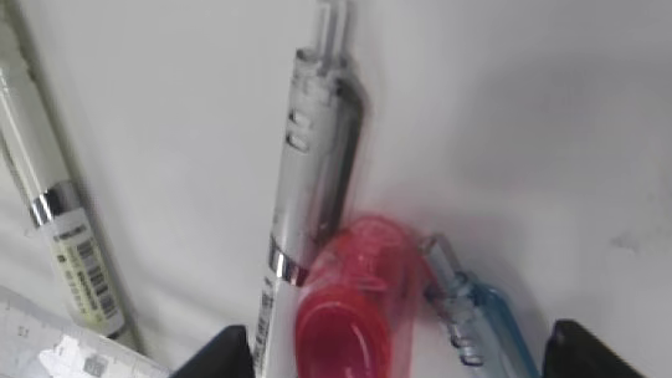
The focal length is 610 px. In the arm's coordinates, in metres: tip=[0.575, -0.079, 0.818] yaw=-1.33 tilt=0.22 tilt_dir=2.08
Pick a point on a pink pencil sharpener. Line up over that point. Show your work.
Pink pencil sharpener: pixel (354, 333)
Going straight down, the gripper lands at: (394, 340)
Offset right in the image ≈ -0.007 m
Offset up in the image ≈ 0.007 m
Image right, in the arm's axes = (cos(yaw), sin(yaw)) = (cos(-1.33), sin(-1.33)) = (0.238, -0.971)
Image up, in the arm's axes = (-sin(yaw), cos(yaw)) = (0.971, 0.238)
Move = offset right × image right + offset up × image up = -0.007 × (0.238, -0.971) + 0.007 × (0.971, 0.238) = (0.005, 0.008) m
Goal = tip + move = (0.575, -0.079) + (0.005, 0.008) = (0.580, -0.071) m
Length of the move = √(0.005² + 0.008²) = 0.009 m
Lined up before the move (within 0.02 m)? 0.009 < 0.02, so yes
